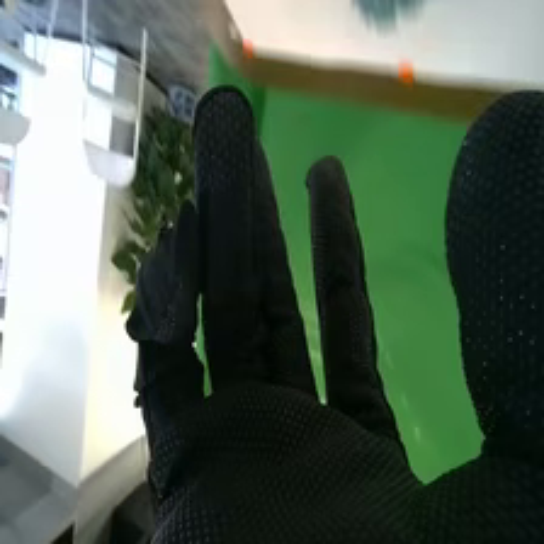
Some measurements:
Query: Depth reading at pixel (49, 372)?
Result: 231 cm.
Query: What is the true 3D distance from pixel (42, 132) to pixel (44, 110)?
Result: 11 cm.
Query: For the log: distance between pixel (176, 122) and pixel (37, 44)?
Result: 117 cm.
